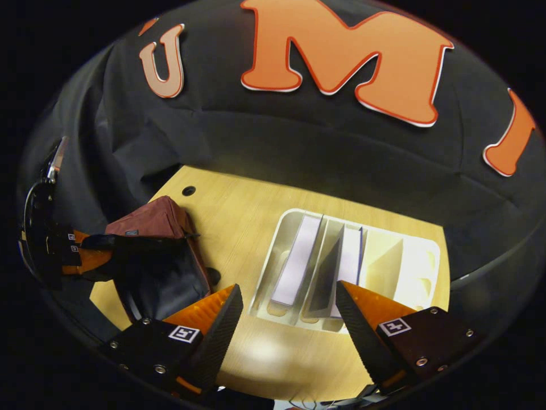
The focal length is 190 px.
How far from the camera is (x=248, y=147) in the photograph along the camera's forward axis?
47.6 cm

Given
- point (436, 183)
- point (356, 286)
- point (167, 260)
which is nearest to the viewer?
point (356, 286)

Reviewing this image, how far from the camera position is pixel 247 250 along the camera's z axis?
0.467 m

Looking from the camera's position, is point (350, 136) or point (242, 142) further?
point (242, 142)

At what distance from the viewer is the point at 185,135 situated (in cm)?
51.6

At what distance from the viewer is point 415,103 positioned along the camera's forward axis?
186mm

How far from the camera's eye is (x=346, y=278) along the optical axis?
0.683 feet

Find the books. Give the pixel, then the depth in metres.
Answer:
(296, 261), 0.225 metres

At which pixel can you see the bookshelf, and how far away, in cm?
[417,267], 26.1 cm

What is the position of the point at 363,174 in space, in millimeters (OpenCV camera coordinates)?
(229, -89, 419)

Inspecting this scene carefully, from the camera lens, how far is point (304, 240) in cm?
24.8

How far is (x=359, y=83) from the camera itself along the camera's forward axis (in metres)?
0.209

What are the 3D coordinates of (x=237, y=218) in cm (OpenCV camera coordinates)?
(-10.7, 4.7, 53.9)

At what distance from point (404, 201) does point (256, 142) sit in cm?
47.0

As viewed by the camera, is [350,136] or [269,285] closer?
[350,136]

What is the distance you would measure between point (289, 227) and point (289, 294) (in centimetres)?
20.1

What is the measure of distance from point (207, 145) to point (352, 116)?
0.428 m

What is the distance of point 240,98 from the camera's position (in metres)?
0.327

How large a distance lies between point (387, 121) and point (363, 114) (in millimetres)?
47
